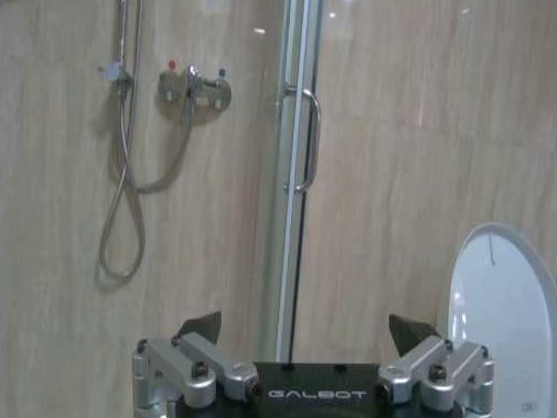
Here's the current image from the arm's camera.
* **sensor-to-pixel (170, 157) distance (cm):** 102.5
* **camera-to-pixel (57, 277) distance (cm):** 99.0
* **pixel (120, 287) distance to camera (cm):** 101.6
